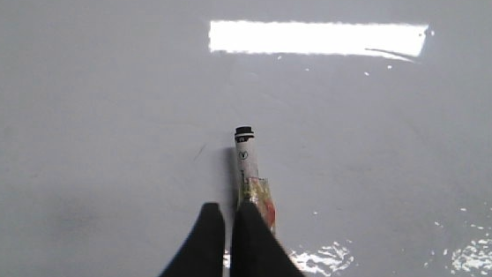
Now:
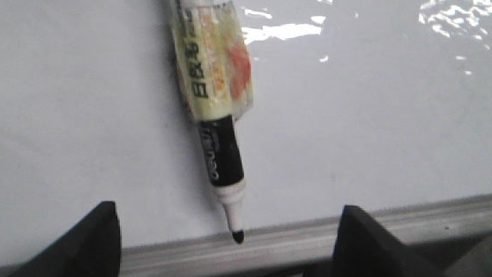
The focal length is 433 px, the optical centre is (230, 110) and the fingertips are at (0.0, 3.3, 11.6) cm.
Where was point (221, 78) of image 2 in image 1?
[260, 212]
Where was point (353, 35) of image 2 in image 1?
[330, 203]
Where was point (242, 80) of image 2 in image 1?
[270, 220]
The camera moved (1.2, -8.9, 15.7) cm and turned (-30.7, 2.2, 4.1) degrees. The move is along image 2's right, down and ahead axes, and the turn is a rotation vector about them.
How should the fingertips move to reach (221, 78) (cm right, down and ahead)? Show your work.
Same point in image 1: (260, 212)
Lens distortion: small
Corrected for the turn = (260, 212) rotated by (30.7, -2.2, -4.1) degrees = (242, -28)
Shift in y = -28 − 78 = -106 px
Pixels from centre = -28 − 110 = -138 px
Depth = (focal length × move down − pixels from centre × move ahead) / shift = (433 × (-8.9) − (-138) × 15.7) / (-106) = (-3853.7 − (-2166.6)) / (-106) = -1687.1 / (-106) = 15.9 cm
Right of the camera = (x − centre x) × depth / focal length = (221 − 230) × 15.9 / 433 = -0.3 cm
Down from the camera = (y − centre y) × depth / focal length = (78 − 110) × 15.9 / 433 = -1.2 cm
From the fingertips = (right, down, depth) − fingertips = (-0.3, -1.2, 15.9) − (0.0, 3.3, 11.6) = (-0.3, -4.5, 4.3) cm
Is that point where the fingertips would close? no
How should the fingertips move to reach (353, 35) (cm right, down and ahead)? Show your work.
Same point in image 1: (330, 203)
Lens distortion: small
Corrected for the turn = (330, 203) rotated by (30.7, -2.2, -4.1) degrees = (313, -42)
Shift in y = -42 − 35 = -77 px
Pixels from centre = -42 − 110 = -152 px
Depth = (focal length × move down − pixels from centre × move ahead) / shift = (433 × (-8.9) − (-152) × 15.7) / (-77) = (-3853.7 − (-2386.4)) / (-77) = -1467.3 / (-77) = 19.1 cm
Right of the camera = (x − centre x) × depth / focal length = (353 − 230) × 19.1 / 433 = 5.4 cm
Down from the camera = (y − centre y) × depth / focal length = (35 − 110) × 19.1 / 433 = -3.3 cm
From the fingertips = (right, down, depth) − fingertips = (5.4, -3.3, 19.1) − (0.0, 3.3, 11.6) = (5.4, -6.6, 7.5) cm
Is that point where the fingertips would close? no
